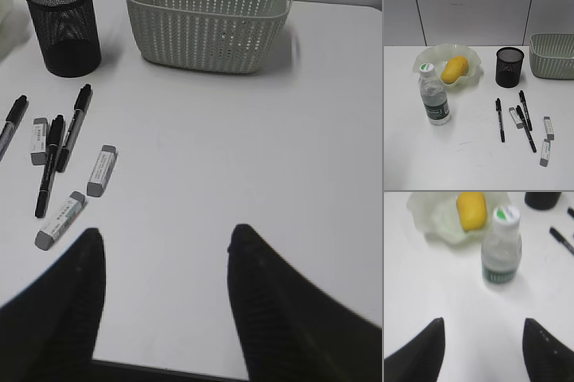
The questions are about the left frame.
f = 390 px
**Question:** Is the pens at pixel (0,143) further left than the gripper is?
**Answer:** Yes.

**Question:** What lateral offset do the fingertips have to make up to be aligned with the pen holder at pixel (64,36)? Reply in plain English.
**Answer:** Approximately 114 millimetres to the left.

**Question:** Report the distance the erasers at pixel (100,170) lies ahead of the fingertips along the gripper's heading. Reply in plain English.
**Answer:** That'd be 267 millimetres.

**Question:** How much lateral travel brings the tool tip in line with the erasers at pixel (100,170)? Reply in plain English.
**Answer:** My estimate is 65 millimetres to the left.

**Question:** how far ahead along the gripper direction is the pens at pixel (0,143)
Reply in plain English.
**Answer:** 306 millimetres forward.

